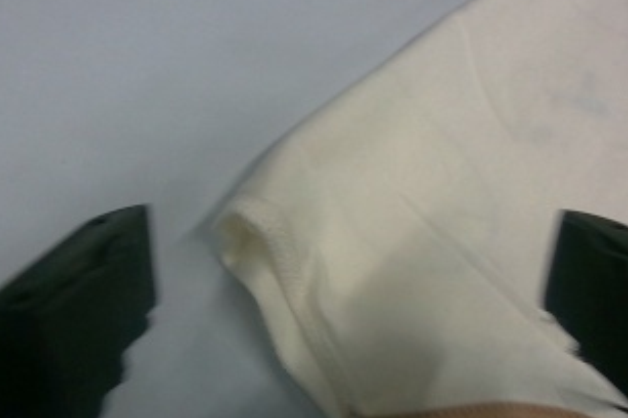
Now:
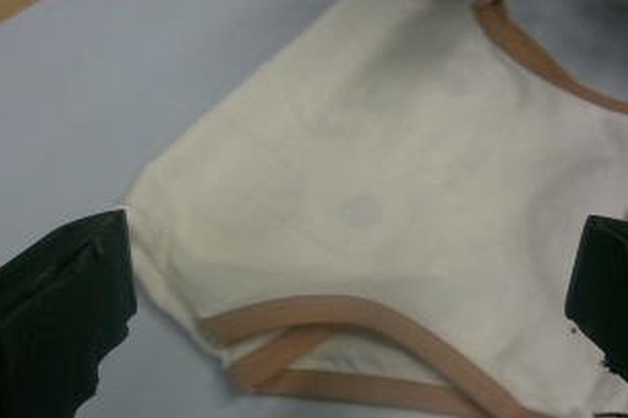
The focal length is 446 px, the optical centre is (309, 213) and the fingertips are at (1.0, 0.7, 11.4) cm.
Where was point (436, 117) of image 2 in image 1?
out of view
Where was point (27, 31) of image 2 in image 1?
out of view
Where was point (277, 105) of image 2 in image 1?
[466, 77]
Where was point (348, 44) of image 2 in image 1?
[561, 8]
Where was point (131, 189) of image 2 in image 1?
[265, 173]
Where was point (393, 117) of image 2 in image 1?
[617, 130]
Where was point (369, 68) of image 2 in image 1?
[586, 50]
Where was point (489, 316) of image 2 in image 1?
out of view
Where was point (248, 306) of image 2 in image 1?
[435, 409]
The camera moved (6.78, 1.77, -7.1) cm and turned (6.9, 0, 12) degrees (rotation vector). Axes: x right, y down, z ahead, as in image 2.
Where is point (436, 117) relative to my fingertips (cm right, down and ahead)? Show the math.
In image 1: out of view, so can't triangulate
Depth by eye ≈ 25.1 cm
Right of the camera = (x − centre x) × depth / focal length = (436 − 309) × 25.1 / 446 = 7.1 cm
Down from the camera = (y − centre y) × depth / focal length = (117 − 213) × 25.1 / 446 = -5.4 cm
Offset = (right, down, depth) − fingertips = (7.1, -5.4, 25.1) − (1.0, 0.7, 11.4) = (6.1, -6.1, 13.7) cm
Between the fingers? no
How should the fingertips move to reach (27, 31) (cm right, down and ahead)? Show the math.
In image 1: out of view, so can't triangulate
Depth by eye ≈ 27.2 cm
Right of the camera ≈ -17.4 cm
Down from the camera ≈ -11.2 cm
Offset = (right, down, depth) − fingertips = (-17.4, -11.2, 27.2) − (1.0, 0.7, 11.4) = (-18.4, -11.9, 15.8) cm
Between the fingers? no
